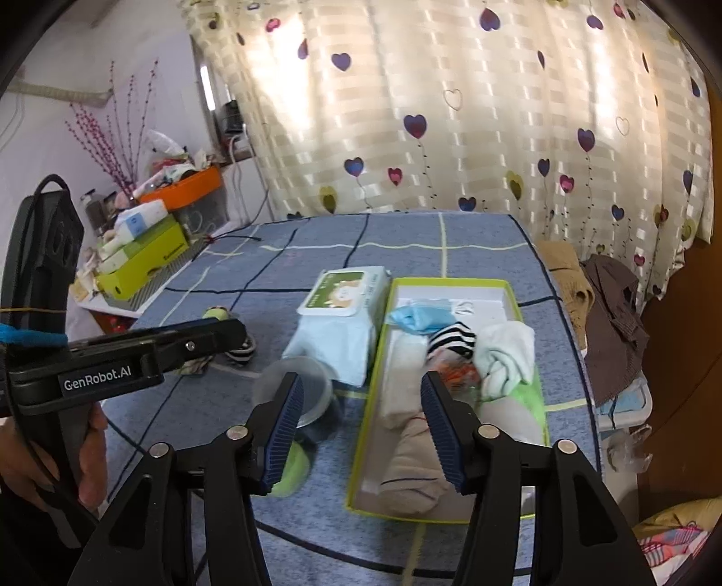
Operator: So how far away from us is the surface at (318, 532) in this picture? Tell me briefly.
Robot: Somewhere near 16.7 cm.
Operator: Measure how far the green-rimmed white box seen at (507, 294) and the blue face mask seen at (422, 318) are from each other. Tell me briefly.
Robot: Just about 13.9 cm.
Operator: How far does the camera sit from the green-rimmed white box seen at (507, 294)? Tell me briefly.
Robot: Looks like 31.7 cm.
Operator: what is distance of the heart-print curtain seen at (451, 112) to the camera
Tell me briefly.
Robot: Close to 47.6 cm.
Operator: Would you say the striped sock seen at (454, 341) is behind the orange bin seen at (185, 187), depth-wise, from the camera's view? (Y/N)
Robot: N
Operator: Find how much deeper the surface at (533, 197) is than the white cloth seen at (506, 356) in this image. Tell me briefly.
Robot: Depth difference is 33.1 cm.
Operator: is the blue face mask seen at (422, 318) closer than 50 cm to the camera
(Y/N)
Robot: Y
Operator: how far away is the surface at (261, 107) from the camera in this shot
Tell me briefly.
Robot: I'd say 53.7 cm.
